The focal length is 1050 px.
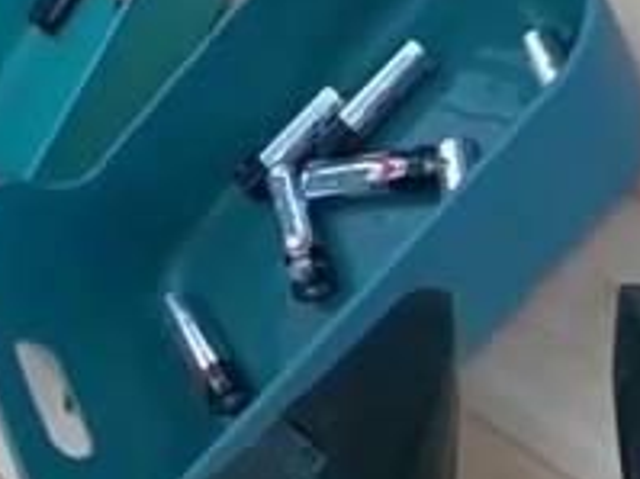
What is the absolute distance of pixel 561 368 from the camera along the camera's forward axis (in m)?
0.292

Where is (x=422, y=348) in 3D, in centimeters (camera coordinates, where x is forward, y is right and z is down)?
(9.0, 0.9, 0.9)

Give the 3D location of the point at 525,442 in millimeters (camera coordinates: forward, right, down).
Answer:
(292, 58, 56)

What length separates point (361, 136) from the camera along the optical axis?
1.154 feet

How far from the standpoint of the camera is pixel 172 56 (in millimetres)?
403

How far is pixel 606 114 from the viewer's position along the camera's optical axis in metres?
0.249

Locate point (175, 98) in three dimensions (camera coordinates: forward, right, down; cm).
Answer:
(35.5, -4.8, -4.8)

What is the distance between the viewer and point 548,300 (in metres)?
0.301

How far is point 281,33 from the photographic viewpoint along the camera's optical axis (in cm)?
35.4

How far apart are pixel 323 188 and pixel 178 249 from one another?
0.067 meters

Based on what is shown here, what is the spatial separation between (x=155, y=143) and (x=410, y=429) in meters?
0.298

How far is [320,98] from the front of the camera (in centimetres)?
36.0

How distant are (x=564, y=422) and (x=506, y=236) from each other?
0.062 m

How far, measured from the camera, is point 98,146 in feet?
1.279

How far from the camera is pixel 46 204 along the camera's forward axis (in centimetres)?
35.7

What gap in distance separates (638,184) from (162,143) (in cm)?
16.2

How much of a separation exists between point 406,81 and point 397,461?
285 millimetres
